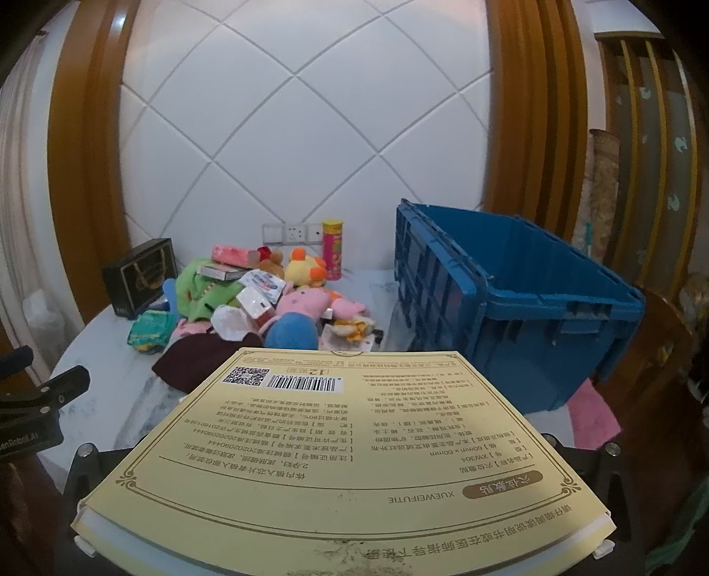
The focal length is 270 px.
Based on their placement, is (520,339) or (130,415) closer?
(520,339)

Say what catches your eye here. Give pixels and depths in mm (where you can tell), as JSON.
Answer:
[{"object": "blue container", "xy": [523, 301], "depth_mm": 273}, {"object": "yellow box", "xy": [345, 447]}]

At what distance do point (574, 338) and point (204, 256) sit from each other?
1.172 m

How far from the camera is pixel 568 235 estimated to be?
2.949ft

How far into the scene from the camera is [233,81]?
662 mm

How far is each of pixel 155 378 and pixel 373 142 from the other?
3.183 ft

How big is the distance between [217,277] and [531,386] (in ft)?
2.229

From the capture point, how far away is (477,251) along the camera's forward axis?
81.0 centimetres

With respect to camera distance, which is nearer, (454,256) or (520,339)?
(520,339)

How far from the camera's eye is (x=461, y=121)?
802 mm

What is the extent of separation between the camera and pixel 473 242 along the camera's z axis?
0.796 meters

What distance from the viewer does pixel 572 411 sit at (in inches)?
16.98

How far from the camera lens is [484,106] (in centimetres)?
76.3

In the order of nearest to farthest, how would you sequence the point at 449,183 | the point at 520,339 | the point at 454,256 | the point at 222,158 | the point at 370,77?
the point at 520,339, the point at 454,256, the point at 370,77, the point at 222,158, the point at 449,183

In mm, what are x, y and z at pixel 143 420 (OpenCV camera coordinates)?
(-413, 236, 396)

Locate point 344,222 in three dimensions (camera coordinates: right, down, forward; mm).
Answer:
(-15, -295, 982)

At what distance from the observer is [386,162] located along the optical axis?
880 mm

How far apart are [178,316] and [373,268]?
0.731m
